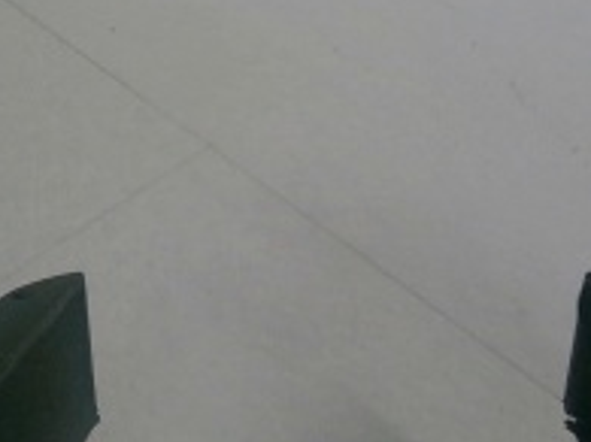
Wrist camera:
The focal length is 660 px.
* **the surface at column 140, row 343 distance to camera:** 14.1 cm
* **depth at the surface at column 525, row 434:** 13.4 cm
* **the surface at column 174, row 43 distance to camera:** 21.4 cm
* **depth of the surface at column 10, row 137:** 18.1 cm
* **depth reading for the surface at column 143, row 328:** 14.4 cm
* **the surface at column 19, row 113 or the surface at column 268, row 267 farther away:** The surface at column 19, row 113
